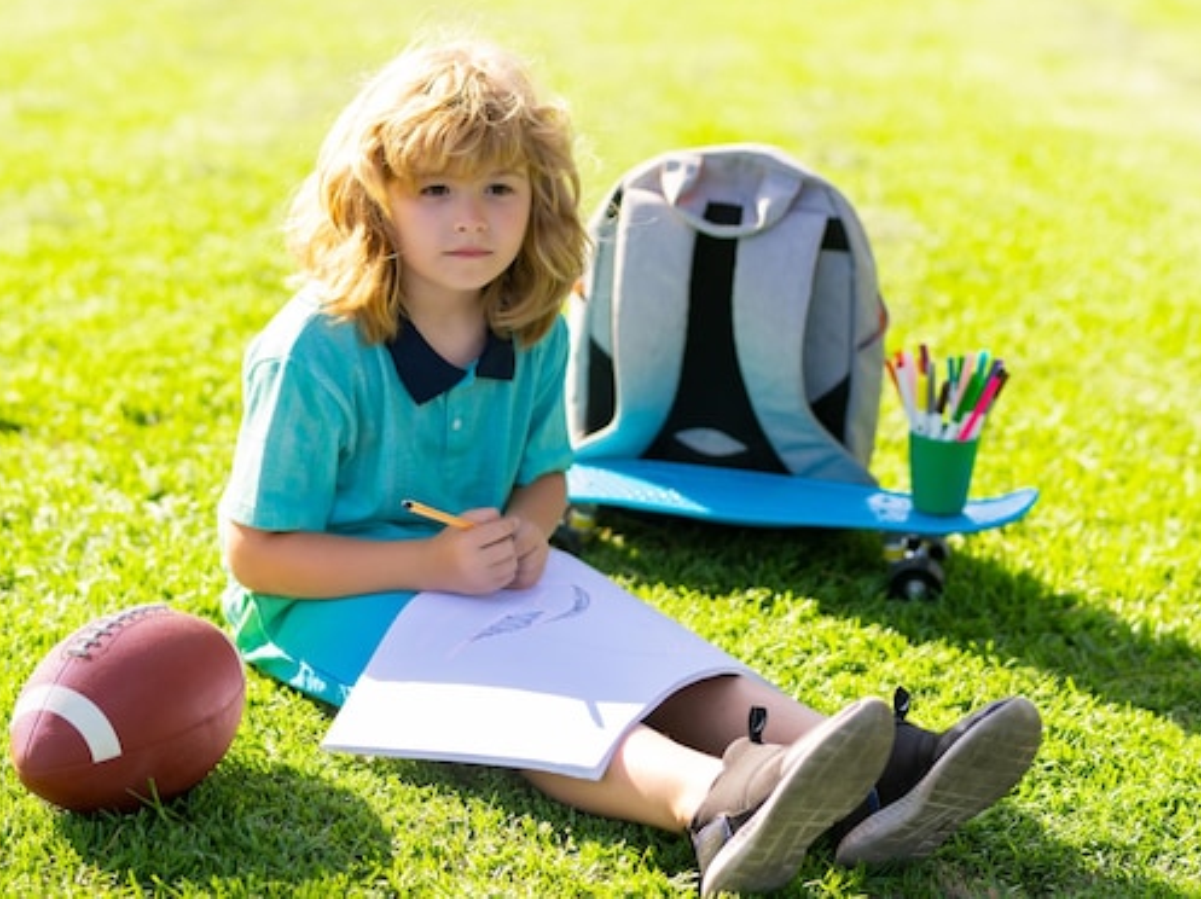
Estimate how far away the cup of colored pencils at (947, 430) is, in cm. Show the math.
Edge pixels: (926, 345), (926, 515)
True size ≈ 34.4 cm
Size in pixels = 515 − 345 = 170 px
Focal length ≈ 1800 px
Depth = focal length × true size ÷ size in pixels = 1800 × 34.4 ÷ 170 = 364.2 cm
